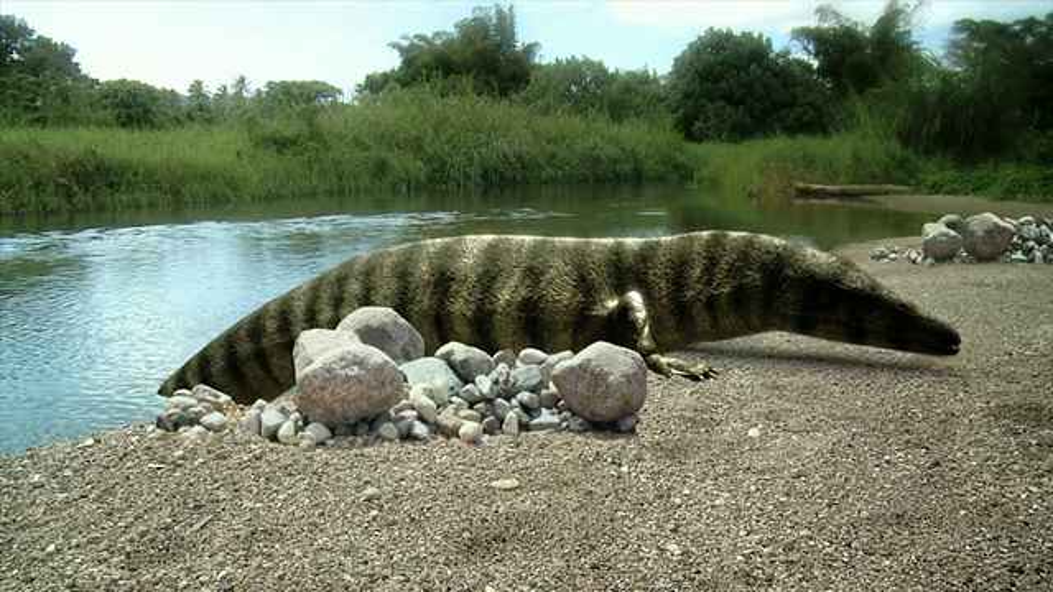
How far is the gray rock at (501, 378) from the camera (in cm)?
365.6
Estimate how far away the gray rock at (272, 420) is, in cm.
328.7
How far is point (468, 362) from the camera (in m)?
3.841
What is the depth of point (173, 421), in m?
3.406
